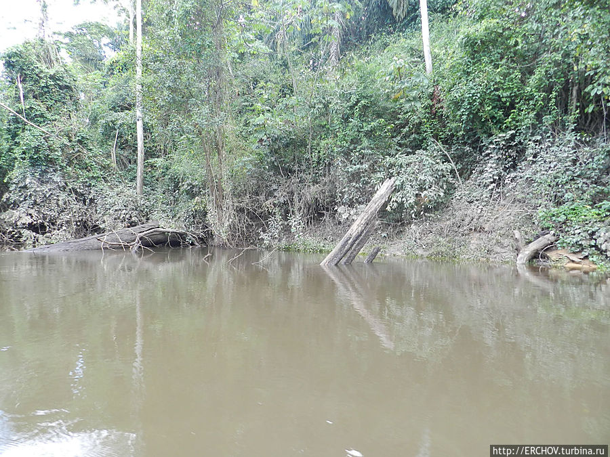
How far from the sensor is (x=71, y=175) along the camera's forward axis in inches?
528

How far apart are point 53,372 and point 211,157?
32.1 ft

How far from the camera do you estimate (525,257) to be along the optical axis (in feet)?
25.1

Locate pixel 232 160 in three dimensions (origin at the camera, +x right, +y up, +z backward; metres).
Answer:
(-2.34, 2.17, -11.39)

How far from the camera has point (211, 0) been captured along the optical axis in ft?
32.2

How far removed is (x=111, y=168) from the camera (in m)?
14.9

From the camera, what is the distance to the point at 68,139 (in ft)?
44.3

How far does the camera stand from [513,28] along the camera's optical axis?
28.3 ft

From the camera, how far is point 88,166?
13930mm

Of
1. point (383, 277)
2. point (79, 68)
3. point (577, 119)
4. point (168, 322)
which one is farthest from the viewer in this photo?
point (79, 68)

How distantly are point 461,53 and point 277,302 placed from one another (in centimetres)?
878

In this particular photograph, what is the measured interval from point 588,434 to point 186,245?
41.4 feet

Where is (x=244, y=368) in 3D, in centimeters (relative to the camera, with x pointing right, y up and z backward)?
(-39, -89, -226)

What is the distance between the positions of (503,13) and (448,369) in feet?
32.1

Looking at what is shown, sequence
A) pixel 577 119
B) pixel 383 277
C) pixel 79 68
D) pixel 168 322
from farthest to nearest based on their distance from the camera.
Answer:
pixel 79 68 → pixel 577 119 → pixel 383 277 → pixel 168 322

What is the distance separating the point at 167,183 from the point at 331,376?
1396 cm

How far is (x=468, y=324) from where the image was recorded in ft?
10.6

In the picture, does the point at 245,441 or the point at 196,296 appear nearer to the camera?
the point at 245,441

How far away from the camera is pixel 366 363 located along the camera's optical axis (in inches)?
92.5

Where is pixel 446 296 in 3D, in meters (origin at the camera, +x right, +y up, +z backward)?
(1.80, -0.86, -4.52)

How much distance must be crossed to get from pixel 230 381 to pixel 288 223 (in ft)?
31.5

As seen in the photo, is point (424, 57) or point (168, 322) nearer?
point (168, 322)

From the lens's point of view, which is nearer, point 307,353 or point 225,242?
point 307,353
